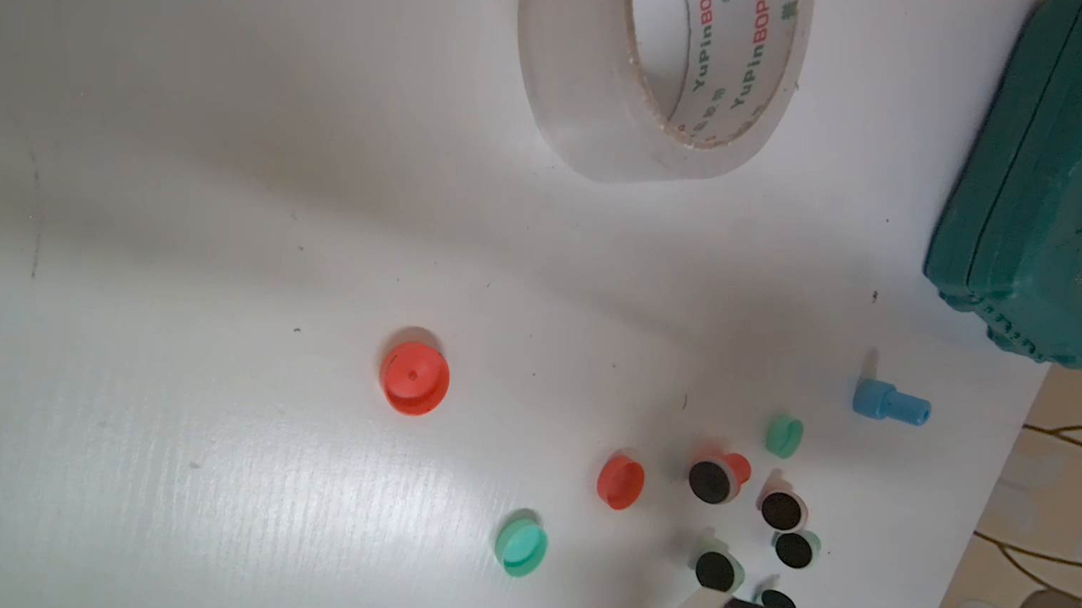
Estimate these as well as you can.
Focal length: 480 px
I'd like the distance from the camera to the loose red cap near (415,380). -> 18.5 centimeters.
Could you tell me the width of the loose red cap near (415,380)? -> 2.7 centimeters.
